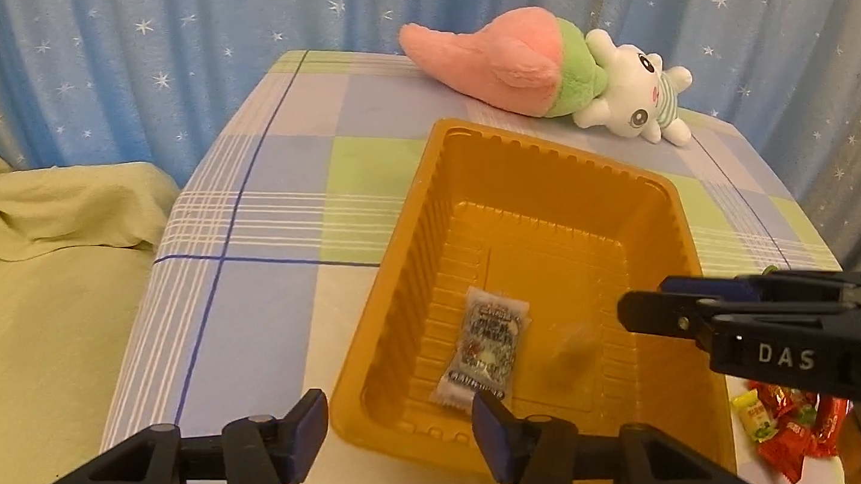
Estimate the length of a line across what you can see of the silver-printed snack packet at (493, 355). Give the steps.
Actual size ≈ 3.7 cm
Opposite edges: (457, 345), (514, 362)
Size in the image = √((514 - 457)² + (362 - 345)²) = 59 px
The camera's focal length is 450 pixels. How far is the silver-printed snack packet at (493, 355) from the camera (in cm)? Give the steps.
Depth = focal length · actual size / size in the image = 450 · 3.7 / 59 = 28.2 cm
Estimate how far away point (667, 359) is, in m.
0.260
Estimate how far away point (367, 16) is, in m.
0.610
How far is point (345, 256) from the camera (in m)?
0.336
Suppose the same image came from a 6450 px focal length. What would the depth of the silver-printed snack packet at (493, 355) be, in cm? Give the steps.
Depth = focal length · actual size / size in the image = 6450 · 3.7 / 59 = 404.5 cm
